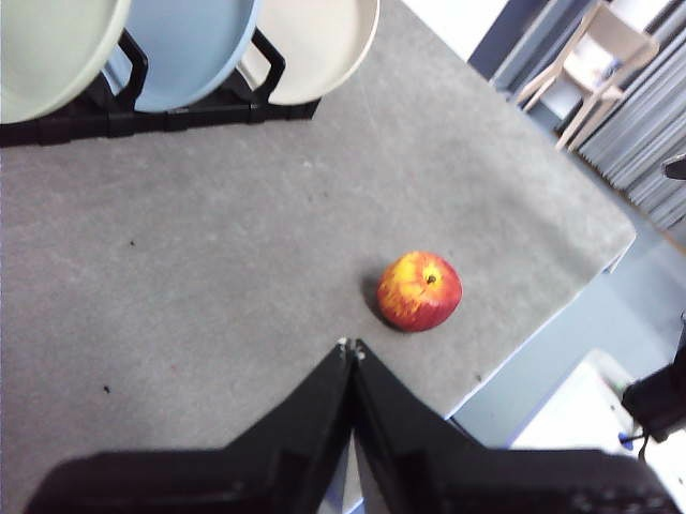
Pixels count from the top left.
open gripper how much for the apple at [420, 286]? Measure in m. 0.076 m
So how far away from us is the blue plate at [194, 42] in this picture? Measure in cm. 43.0 cm
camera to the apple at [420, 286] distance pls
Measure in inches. 16.6 in
